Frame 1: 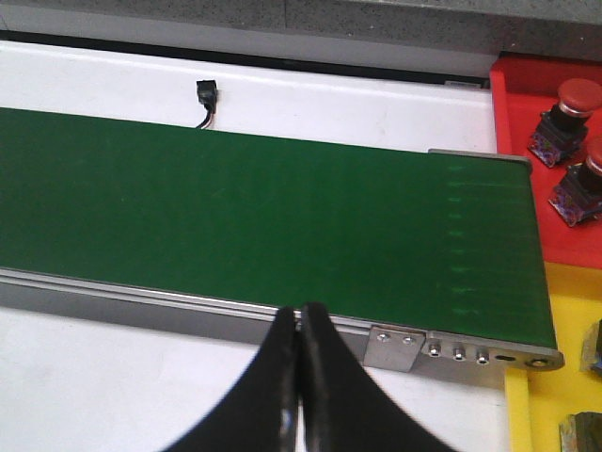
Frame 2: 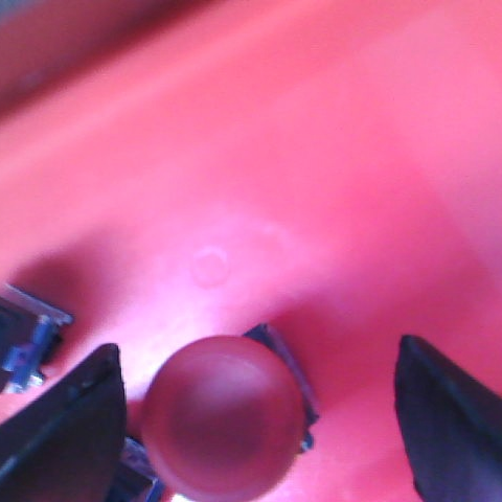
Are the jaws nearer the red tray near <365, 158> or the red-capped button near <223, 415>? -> The red-capped button.
